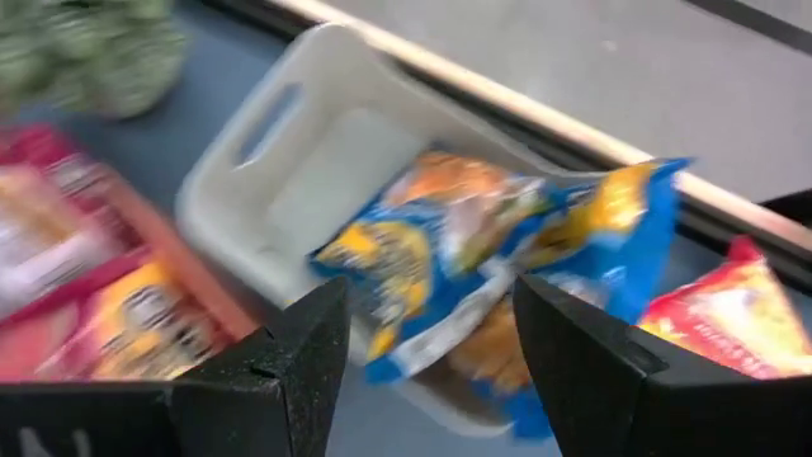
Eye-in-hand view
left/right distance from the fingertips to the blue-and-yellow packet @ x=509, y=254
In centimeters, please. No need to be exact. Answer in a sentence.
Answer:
Measured left/right from the fingertips, the blue-and-yellow packet @ x=509, y=254 sits 3 centimeters right.
